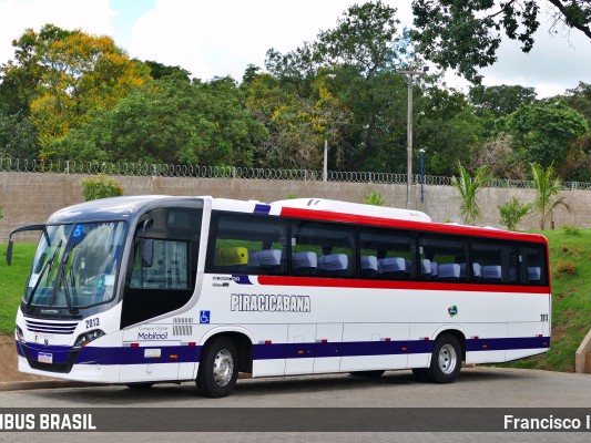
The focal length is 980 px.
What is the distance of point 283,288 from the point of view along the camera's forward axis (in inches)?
678

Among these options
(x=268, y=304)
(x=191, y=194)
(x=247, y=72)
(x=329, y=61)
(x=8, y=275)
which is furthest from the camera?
(x=247, y=72)

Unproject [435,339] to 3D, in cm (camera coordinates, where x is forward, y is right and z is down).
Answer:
(2066, 293, 247)

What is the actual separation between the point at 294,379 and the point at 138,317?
7150mm

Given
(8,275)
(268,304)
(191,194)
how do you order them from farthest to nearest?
1. (191,194)
2. (8,275)
3. (268,304)

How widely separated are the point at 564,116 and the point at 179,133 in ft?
117

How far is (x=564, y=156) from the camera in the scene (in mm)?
73892

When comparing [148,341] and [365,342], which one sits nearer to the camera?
[148,341]

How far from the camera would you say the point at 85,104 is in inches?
2293

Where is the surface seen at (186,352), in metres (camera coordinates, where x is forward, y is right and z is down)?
(15.56, -1.72, 2.08)

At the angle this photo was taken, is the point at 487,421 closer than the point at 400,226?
Yes

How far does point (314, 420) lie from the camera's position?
1361 cm

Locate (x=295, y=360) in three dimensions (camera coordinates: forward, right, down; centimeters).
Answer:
(1741, 0, 246)

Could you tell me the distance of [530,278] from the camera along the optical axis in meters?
23.2

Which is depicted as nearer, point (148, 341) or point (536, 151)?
point (148, 341)

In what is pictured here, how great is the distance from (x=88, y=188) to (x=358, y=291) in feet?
51.9

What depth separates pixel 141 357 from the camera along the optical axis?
15.0m

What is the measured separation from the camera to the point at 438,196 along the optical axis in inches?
1754

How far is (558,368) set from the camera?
2526 cm

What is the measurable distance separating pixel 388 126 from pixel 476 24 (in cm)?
3332

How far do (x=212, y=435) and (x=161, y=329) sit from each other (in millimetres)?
3851

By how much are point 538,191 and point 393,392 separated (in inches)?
923

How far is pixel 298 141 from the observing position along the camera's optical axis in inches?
2299
